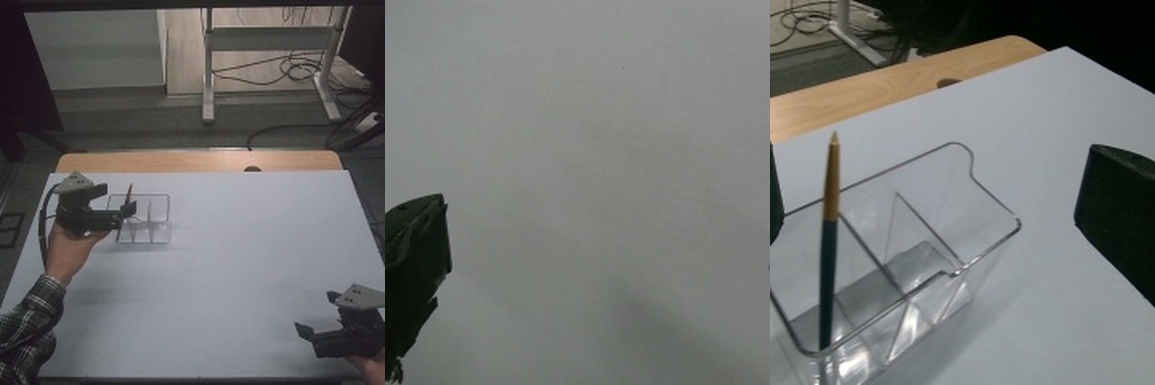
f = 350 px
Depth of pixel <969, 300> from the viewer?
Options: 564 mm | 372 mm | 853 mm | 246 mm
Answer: 246 mm
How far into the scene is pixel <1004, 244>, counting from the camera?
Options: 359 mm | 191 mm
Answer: 191 mm
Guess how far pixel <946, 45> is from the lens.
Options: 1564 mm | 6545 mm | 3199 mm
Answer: 1564 mm
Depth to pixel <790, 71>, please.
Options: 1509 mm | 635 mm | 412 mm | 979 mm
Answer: 1509 mm
